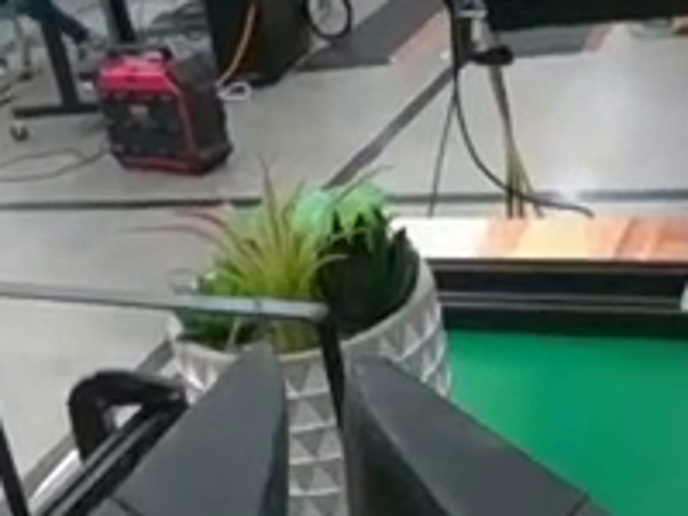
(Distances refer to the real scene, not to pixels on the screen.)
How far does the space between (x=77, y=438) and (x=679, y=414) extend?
36.2 cm

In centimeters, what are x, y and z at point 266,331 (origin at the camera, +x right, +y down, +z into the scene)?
(-3.7, 3.4, 51.4)

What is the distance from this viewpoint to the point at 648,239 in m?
0.79

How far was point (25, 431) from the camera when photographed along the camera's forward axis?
2.55 m

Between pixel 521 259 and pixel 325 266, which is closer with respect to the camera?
pixel 325 266

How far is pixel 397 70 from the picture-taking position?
14.952ft

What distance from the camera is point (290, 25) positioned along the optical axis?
486.0 cm

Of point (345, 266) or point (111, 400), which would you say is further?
point (111, 400)

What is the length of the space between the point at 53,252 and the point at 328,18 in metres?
2.17

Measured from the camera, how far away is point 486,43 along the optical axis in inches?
47.41

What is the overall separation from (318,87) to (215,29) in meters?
0.54

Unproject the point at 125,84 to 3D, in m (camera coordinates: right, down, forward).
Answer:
(-0.801, -0.633, 3.987)

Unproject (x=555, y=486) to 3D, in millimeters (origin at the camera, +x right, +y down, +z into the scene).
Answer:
(14, 16, 79)

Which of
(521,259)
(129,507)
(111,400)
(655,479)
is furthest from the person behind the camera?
(521,259)

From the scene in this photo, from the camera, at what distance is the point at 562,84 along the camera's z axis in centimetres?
403.4

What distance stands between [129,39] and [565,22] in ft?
13.02

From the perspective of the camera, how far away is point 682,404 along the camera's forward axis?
63.7 centimetres

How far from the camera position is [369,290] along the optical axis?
1.709 feet

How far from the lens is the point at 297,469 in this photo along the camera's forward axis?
51.7cm

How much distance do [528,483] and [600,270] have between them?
0.70m

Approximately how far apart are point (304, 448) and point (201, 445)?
43.5cm

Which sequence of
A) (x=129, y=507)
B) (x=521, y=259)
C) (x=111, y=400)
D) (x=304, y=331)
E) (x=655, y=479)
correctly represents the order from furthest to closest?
(x=521, y=259)
(x=111, y=400)
(x=655, y=479)
(x=304, y=331)
(x=129, y=507)
